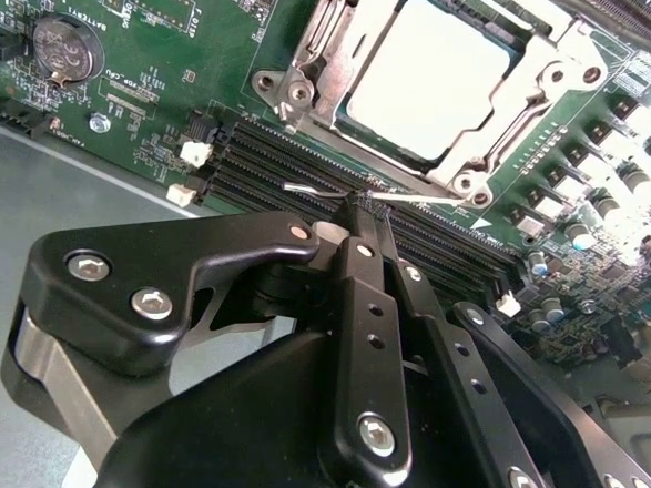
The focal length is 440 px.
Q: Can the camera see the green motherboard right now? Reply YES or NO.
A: YES
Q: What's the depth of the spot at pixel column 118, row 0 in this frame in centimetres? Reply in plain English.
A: About 14.4 cm from the camera.
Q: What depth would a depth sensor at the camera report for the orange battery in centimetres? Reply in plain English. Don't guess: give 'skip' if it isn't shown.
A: skip
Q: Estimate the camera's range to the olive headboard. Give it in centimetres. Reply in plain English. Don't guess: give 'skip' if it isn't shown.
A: skip
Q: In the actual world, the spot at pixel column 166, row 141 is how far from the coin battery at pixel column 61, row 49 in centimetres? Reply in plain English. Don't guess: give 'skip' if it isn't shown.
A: About 4.5 cm.
